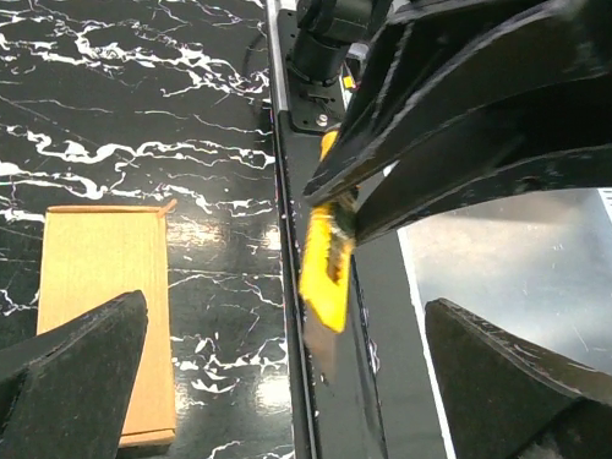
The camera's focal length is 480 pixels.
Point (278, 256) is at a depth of 47.2 centimeters.
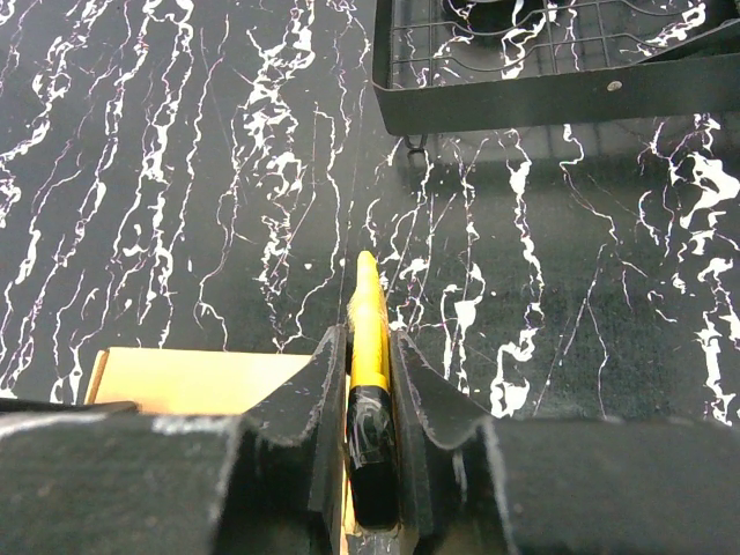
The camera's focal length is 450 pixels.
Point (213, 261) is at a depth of 36.4 centimeters.
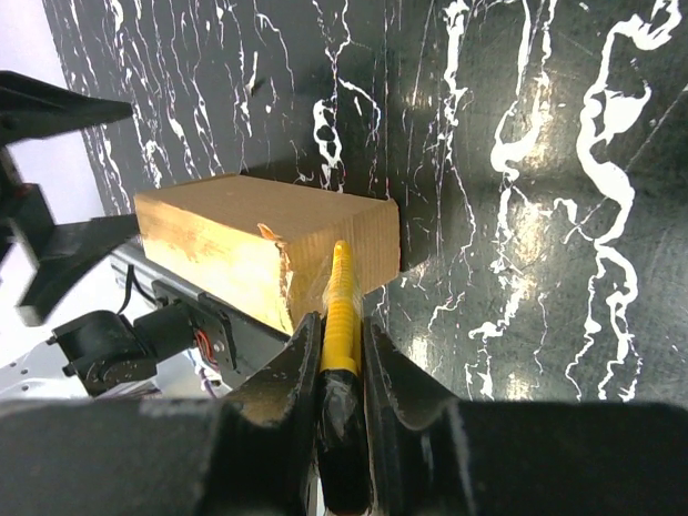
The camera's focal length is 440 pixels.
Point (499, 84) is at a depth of 20.1 centimeters.
